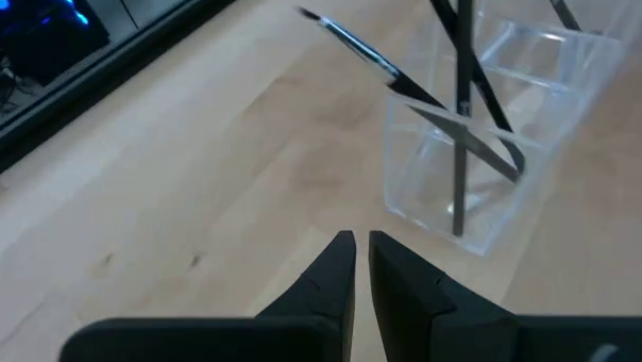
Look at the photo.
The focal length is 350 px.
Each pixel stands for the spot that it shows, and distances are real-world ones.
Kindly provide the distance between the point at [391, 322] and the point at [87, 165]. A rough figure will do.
9 inches.

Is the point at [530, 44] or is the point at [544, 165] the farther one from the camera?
The point at [530, 44].

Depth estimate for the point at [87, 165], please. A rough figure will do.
9 inches.

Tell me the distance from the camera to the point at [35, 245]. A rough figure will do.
8 inches.

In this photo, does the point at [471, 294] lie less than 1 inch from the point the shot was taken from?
No.

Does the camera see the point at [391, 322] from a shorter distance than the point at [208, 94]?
Yes.

